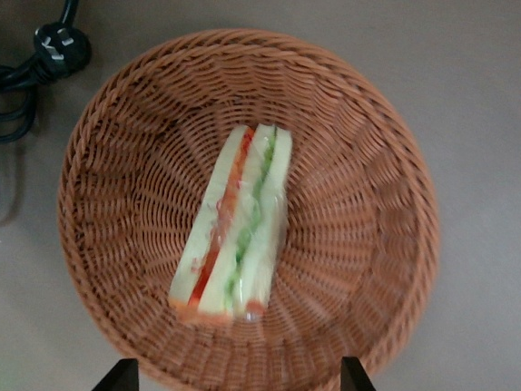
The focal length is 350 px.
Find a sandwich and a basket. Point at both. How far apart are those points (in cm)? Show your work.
Sandwich: at (233, 227), depth ≈ 20.9 cm
Basket: at (358, 227), depth ≈ 28.8 cm
Difference across the image ≈ 9.0 cm
Depth difference = 28.8 − 20.9 = 7.9 cm
Straight-line distance = √(difference across the image² + depth difference²) = √(9.0² + 7.9²) = 12.0 cm
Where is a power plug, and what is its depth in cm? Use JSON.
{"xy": [59, 45], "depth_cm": 28.1}
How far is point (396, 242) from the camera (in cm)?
26.7
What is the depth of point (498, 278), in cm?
28.9
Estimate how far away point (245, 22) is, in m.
0.284
